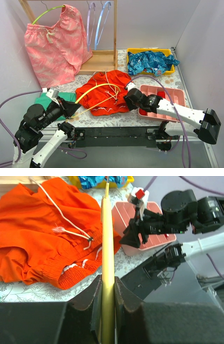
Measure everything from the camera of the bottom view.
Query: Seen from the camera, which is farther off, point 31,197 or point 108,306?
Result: point 31,197
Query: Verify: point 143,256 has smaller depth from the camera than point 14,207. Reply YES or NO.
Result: NO
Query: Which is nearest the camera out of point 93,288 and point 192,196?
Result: point 93,288
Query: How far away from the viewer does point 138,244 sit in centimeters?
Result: ~43.4 cm
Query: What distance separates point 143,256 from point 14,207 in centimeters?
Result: ~51.9 cm
